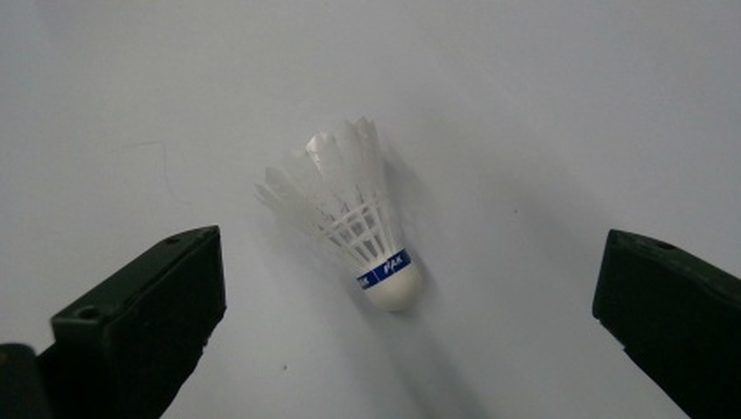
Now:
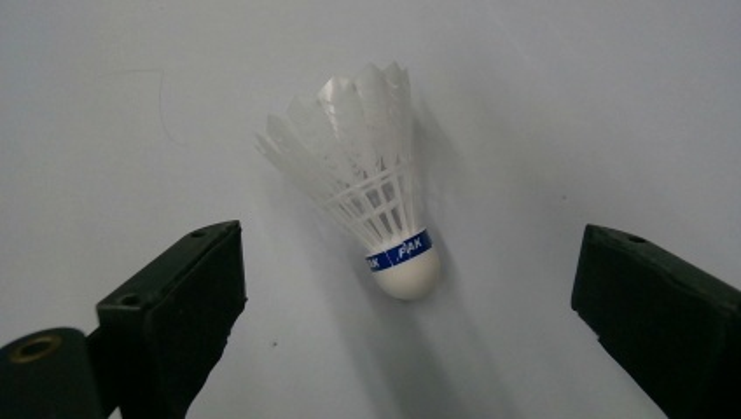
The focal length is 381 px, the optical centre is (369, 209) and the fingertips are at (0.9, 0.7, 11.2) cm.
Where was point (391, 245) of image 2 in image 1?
[377, 264]
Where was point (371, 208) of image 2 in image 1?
[356, 236]
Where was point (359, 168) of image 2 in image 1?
[343, 203]
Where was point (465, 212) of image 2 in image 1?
[436, 233]
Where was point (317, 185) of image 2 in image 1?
[309, 221]
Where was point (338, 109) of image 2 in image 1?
[321, 156]
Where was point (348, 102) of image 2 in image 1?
[329, 150]
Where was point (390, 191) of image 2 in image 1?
[371, 220]
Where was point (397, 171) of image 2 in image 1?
[375, 204]
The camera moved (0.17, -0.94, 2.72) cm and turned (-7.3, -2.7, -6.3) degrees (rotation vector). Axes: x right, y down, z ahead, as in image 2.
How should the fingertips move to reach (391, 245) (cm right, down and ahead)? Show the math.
Match in image 1: (377, 264)
Lens distortion: small
Corrected for the turn = (377, 264) rotated by (7.3, 2.7, 6.3) degrees = (391, 217)
Parallax in y = 217 − 245 = -28 px
Pixels from centre = 217 − 209 = 8 px
Depth = (focal length × move down − pixels from centre × move ahead) ÷ parallax = (381 × (-0.94) − 8 × 2.72) ÷ (-28) = (-358.14 − 21.76) ÷ (-28) = -379.9 ÷ (-28) = 13.6 cm
Right of the camera = (x − centre x) × depth ÷ focal length = (391 − 369) × 13.6 ÷ 381 = 0.8 cm
Down from the camera = (y − centre y) × depth ÷ focal length = (245 − 209) × 13.6 ÷ 381 = 1.3 cm
Offset = (right, down, depth) − fingertips = (0.8, 1.3, 13.6) − (0.9, 0.7, 11.2) = (-0.1, 0.6, 2.4) cm
Between the fingers? no
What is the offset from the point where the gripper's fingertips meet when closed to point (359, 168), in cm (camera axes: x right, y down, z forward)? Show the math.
Match in image 1: (343, 203)
Lens distortion: small
Corrected for the turn = (343, 203) rotated by (7.3, 2.7, 6.3) degrees = (364, 152)
Parallax in y = 152 − 168 = -16 px
Pixels from centre = 152 − 209 = -57 px
Depth = (focal length × move down − pixels from centre × move ahead) ÷ parallax = (381 × (-0.94) − (-57) × 2.72) ÷ (-16) = (-358.14 − (-155.04)) ÷ (-16) = -203.1 ÷ (-16) = 12.7 cm
Right of the camera = (x − centre x) × depth ÷ focal length = (359 − 369) × 12.7 ÷ 381 = -0.3 cm
Down from the camera = (y − centre y) × depth ÷ focal length = (168 − 209) × 12.7 ÷ 381 = -1.4 cm
Offset = (right, down, depth) − fingertips = (-0.3, -1.4, 12.7) − (0.9, 0.7, 11.2) = (-1.2, -2.1, 1.5) cm
Between the fingers? no
